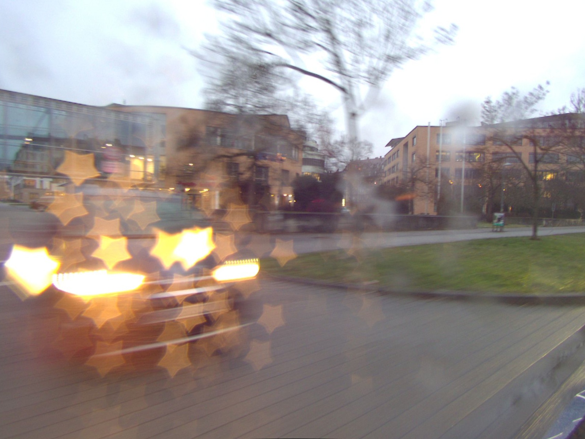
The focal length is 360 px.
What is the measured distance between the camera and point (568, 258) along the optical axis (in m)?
11.0

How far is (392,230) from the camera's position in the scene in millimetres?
19205

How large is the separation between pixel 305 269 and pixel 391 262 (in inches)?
83.6

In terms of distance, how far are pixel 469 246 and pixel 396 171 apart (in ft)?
65.4

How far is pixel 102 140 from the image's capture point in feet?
48.0

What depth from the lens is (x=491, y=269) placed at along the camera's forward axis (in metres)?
8.32

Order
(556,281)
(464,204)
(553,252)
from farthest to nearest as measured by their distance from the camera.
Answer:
(464,204) > (553,252) > (556,281)

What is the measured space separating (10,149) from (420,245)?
41.4m

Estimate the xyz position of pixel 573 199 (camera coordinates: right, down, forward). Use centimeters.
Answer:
(4363, -291, 5573)

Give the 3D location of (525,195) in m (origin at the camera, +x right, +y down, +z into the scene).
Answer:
(30.65, -2.97, 47.27)

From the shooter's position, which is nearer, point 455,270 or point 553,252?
point 455,270

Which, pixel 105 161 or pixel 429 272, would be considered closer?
pixel 429 272

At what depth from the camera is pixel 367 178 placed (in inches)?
977

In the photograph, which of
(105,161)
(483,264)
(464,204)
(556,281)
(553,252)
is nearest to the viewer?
(556,281)

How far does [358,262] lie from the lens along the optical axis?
7496 millimetres

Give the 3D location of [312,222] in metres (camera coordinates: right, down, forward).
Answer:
(0.88, 0.12, 16.21)

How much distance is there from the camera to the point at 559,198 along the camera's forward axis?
54.6 metres

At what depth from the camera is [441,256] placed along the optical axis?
9920mm

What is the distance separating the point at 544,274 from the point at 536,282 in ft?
3.87

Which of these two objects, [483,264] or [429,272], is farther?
[483,264]

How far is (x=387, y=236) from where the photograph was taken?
1514cm

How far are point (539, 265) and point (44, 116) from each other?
1681 cm

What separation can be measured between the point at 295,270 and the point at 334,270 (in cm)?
75
